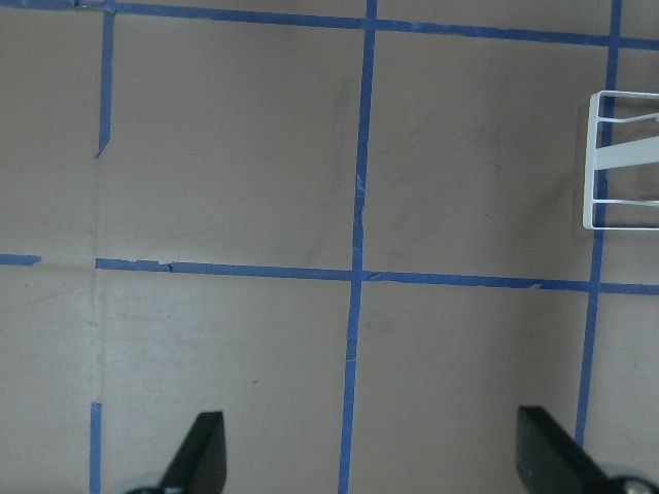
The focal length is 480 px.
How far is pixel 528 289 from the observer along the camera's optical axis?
1.558ft

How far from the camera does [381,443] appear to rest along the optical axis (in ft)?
1.579

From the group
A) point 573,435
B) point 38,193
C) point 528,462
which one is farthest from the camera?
point 573,435

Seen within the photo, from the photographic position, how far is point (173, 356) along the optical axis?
467 mm

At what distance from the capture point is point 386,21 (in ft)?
1.482

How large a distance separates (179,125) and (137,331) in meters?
0.203

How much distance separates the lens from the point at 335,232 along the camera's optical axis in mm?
464

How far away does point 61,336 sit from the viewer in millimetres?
462

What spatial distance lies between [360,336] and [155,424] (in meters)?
0.220

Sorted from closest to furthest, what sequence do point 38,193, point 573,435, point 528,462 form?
point 528,462
point 38,193
point 573,435

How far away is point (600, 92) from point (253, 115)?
1.083 ft

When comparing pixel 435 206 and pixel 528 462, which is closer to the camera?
pixel 528 462

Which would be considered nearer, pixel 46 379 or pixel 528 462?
pixel 528 462

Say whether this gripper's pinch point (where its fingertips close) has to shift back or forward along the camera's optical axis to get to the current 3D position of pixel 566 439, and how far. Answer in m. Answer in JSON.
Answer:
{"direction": "back", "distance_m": 0.038}

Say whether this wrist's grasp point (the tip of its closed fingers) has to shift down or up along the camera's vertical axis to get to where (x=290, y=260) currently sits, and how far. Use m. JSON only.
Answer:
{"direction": "up", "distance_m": 0.044}

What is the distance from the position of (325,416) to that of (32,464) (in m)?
0.294

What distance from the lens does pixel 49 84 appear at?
0.445 m

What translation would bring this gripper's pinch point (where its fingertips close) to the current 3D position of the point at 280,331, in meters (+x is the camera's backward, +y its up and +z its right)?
(-0.309, -0.026, -0.062)

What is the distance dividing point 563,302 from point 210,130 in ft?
1.260

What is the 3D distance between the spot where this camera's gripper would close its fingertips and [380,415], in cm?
34.0

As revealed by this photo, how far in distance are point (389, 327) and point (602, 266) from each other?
0.221 m

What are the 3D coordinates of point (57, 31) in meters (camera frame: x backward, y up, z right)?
(-0.442, 0.200, -0.255)

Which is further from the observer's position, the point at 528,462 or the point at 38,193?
the point at 38,193

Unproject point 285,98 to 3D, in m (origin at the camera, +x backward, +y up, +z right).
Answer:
(-0.454, 0.141, -0.043)

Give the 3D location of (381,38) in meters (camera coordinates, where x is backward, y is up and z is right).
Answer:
(-0.453, 0.197, 0.047)

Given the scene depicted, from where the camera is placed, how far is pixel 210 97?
17.76 inches

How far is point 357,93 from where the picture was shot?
45.6cm
